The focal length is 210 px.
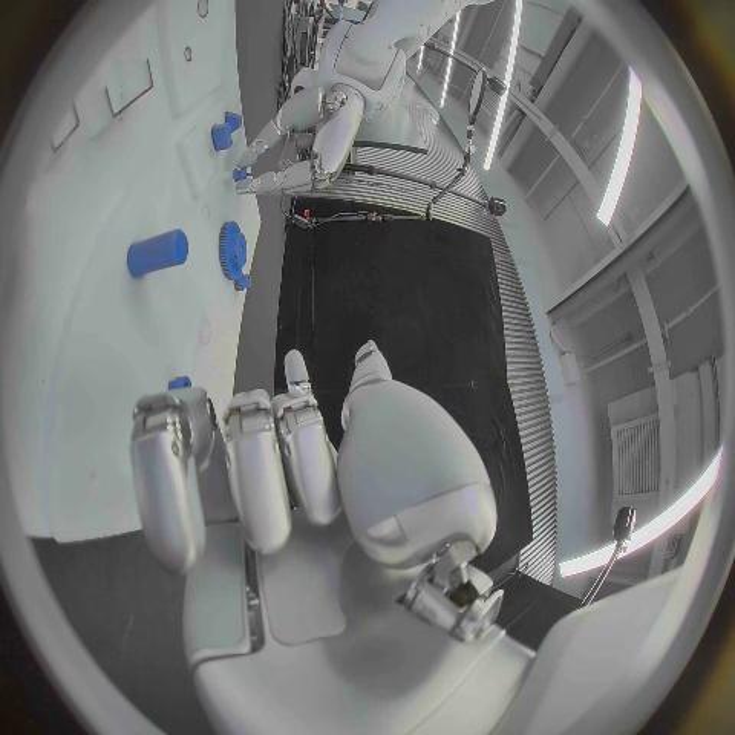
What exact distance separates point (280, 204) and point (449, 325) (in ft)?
2.87

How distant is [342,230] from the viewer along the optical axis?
0.97 metres

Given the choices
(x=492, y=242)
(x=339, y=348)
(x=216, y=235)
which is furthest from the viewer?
(x=492, y=242)

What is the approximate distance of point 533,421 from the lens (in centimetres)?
102.0

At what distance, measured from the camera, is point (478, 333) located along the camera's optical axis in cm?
103.9

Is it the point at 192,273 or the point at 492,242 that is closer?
the point at 192,273

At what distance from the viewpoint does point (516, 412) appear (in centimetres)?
100.0

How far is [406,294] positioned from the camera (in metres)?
0.98

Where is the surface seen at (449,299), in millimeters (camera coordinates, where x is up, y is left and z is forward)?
(292, -480, 1033)

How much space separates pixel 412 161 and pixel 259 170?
1.39 metres

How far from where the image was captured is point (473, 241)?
1184 mm

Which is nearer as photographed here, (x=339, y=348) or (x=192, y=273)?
(x=192, y=273)

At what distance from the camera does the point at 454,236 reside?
1139 mm

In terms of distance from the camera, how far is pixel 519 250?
52.99 inches

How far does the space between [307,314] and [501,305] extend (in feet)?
3.87

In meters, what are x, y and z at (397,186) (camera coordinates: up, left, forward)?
(0.866, -0.221, 1.046)

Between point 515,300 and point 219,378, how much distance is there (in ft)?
5.35

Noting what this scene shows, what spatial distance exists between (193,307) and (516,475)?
4.603 ft

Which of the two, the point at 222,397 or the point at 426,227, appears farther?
the point at 426,227

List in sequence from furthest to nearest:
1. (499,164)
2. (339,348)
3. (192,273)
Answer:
(499,164), (339,348), (192,273)

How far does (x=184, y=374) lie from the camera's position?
0.467ft

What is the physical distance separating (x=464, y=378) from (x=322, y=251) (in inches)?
33.98

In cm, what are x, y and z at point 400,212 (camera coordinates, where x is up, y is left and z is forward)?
(66.5, -21.4, 98.0)
